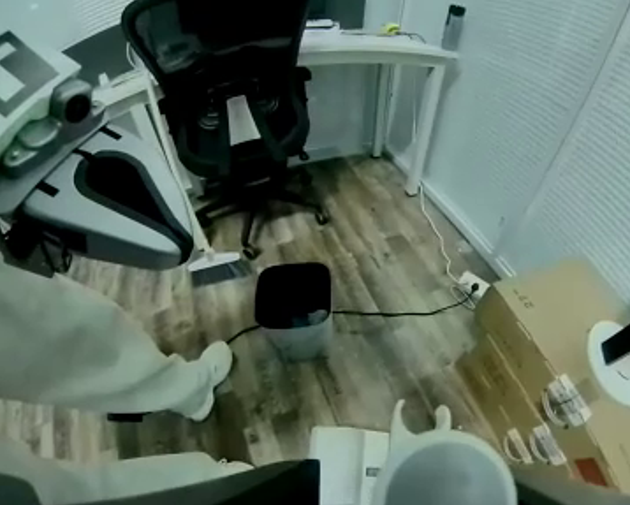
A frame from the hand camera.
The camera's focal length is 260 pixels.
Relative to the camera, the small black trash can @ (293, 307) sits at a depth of 36.4 inches.
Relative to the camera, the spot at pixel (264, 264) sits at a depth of 48.0 inches.
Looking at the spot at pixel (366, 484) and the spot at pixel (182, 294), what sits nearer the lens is the spot at pixel (366, 484).
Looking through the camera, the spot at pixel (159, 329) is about 41.3 inches away.
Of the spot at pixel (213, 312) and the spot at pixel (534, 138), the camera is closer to the spot at pixel (534, 138).
